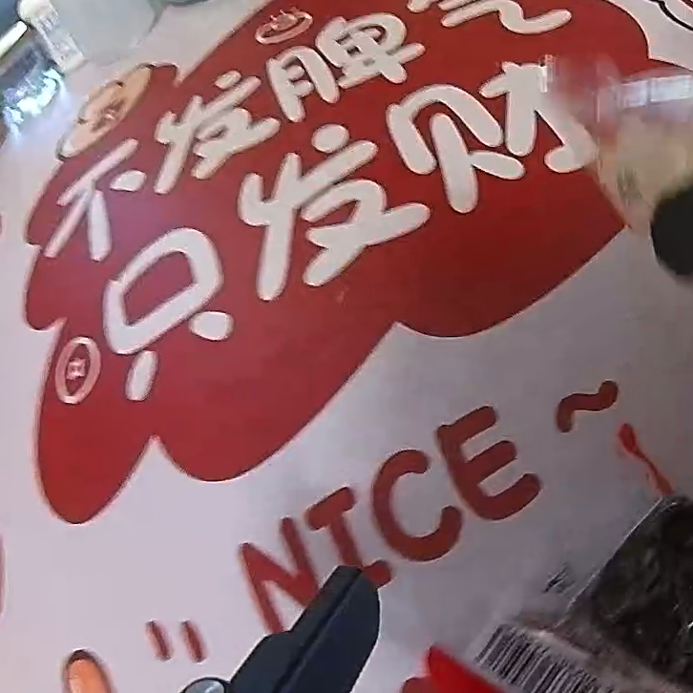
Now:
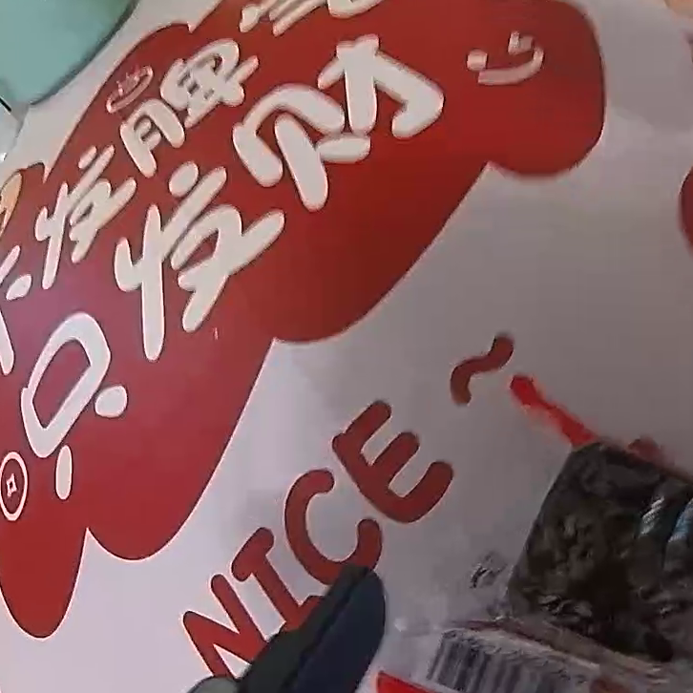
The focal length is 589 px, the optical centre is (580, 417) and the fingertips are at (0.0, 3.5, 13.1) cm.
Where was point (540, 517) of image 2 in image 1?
[621, 548]
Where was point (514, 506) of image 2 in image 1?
[598, 532]
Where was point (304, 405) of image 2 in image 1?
[413, 390]
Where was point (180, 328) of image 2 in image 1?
[302, 280]
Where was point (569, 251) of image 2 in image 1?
[684, 327]
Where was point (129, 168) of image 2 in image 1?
[273, 106]
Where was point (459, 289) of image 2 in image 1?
[582, 330]
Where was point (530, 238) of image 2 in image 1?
[653, 304]
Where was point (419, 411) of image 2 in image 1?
[522, 427]
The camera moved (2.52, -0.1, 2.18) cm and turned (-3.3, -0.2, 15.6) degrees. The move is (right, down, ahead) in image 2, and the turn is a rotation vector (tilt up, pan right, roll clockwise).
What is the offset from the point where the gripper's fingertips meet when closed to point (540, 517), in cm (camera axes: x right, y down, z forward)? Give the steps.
Match in image 1: (621, 548)
Lens distortion: small
Without the rotation = (621, 548) rotated by (3.3, 0.2, -15.6) degrees = (651, 497)
Shift in x = 651 − 540 = 111 px
Pixels from centre = 651 − 580 = 71 px
Depth = (focal length × move right − pixels from centre × move ahead) ÷ shift = (589 × 2.52 − 71 × 2.18) ÷ 111 = (1484.28 − 154.78) ÷ 111 = 1329.5 ÷ 111 = 12.0 cm
Right of the camera = (x − centre x) × depth ÷ focal length = (540 − 580) × 12.0 ÷ 589 = -0.8 cm
Down from the camera = (y − centre y) × depth ÷ focal length = (517 − 417) × 12.0 ÷ 589 = 2.0 cm
From the fingertips = (right, down, depth) − fingertips = (-0.8, 2.0, 12.0) − (0.0, 3.5, 13.1) = (-0.8, -1.5, -1.1) cm
Between the fingers? maybe
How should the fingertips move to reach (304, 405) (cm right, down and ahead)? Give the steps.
Match in image 1: (413, 390)
Lens distortion: too large to triangulate
Depth ≈ 14.7 cm
Right of the camera ≈ -7.5 cm
Down from the camera ≈ -0.3 cm
From the fingertips = (right, down, depth) − fingertips = (-7.5, -0.3, 14.7) − (0.0, 3.5, 13.1) = (-7.5, -3.8, 1.6) cm
Between the fingers? no
